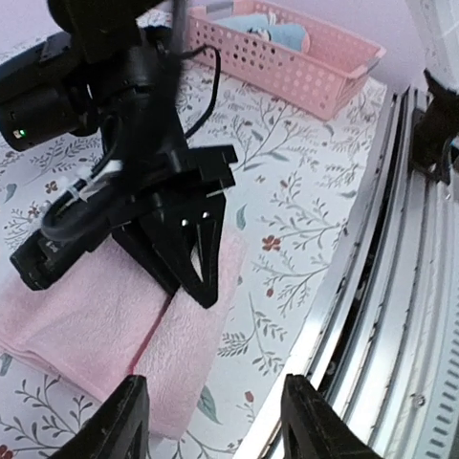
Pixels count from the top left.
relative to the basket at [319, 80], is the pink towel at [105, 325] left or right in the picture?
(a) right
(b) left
b
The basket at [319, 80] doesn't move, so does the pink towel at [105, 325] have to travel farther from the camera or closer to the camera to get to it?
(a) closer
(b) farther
b
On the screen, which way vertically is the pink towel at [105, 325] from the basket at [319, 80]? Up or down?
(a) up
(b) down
b
